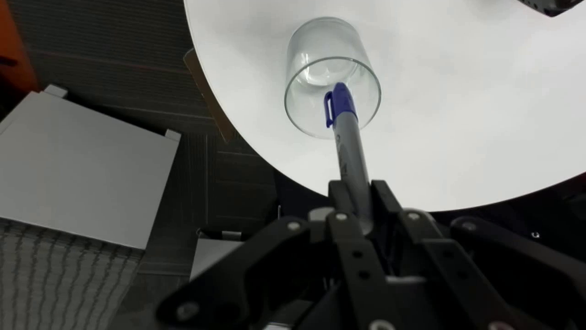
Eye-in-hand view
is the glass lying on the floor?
no, it's on the white table.
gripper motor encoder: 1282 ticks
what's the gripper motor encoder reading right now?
1282 ticks
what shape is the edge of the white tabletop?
curved, like a circle
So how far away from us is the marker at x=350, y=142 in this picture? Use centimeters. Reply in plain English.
Its depth is about 18.9 cm.
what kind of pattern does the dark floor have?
thin lines
